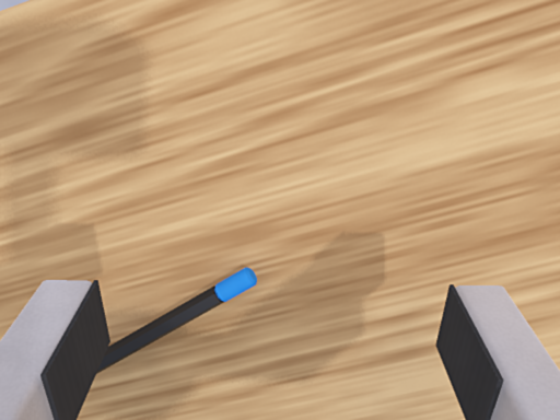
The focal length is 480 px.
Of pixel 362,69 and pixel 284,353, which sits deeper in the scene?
Pixel 284,353

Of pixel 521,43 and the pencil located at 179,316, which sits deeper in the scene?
The pencil located at 179,316

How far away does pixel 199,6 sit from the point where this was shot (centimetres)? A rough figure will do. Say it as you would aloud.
Fifteen centimetres

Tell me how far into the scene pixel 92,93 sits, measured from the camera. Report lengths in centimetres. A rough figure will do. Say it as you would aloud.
Sixteen centimetres

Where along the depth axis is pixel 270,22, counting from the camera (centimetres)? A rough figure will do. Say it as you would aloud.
Fifteen centimetres

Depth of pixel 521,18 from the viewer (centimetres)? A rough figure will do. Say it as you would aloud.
Fifteen centimetres

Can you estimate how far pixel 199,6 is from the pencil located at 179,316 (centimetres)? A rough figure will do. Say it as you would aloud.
Eleven centimetres

